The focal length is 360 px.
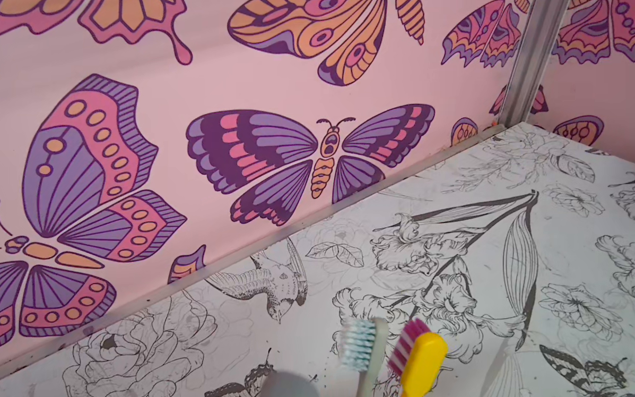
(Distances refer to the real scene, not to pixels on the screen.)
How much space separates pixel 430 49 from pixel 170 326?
0.455 meters

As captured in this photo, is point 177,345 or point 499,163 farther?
point 499,163

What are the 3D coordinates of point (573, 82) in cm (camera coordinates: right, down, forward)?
(39.8, -16.9, 61.2)

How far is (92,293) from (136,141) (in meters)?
0.162

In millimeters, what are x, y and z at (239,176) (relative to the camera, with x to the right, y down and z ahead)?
(-91, -23, 405)

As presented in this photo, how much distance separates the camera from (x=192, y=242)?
1.318 ft

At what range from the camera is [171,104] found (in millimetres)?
329

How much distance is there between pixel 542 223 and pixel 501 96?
0.937 ft

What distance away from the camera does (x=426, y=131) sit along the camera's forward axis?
0.575 meters

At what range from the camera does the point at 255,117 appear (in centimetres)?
38.7

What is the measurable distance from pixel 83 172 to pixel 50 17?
11.5cm

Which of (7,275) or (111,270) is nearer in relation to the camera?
(7,275)

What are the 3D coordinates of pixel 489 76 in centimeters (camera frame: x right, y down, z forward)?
(27.2, -18.1, 61.2)

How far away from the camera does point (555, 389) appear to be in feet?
0.970

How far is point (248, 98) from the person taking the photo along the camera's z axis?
37.4cm

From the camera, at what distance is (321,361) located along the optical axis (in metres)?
0.311

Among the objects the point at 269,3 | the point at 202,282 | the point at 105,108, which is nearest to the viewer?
the point at 105,108

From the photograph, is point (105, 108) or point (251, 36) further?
point (251, 36)

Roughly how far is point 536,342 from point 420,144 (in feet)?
1.065

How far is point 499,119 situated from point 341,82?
391 millimetres

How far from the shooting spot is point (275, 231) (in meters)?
0.473

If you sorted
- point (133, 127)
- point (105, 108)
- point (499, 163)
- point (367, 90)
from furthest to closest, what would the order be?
point (499, 163)
point (367, 90)
point (133, 127)
point (105, 108)

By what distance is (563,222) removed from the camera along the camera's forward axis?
1.491 ft
